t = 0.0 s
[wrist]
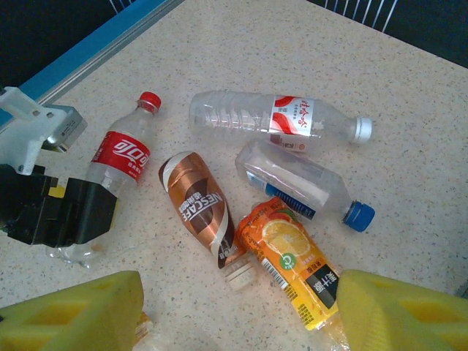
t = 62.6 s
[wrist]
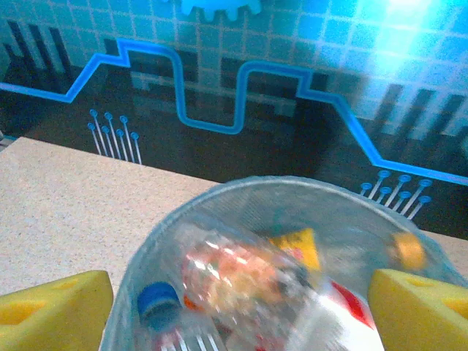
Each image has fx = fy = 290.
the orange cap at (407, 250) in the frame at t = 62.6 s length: 3.0 cm.
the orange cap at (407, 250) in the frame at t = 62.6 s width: 2.0 cm.
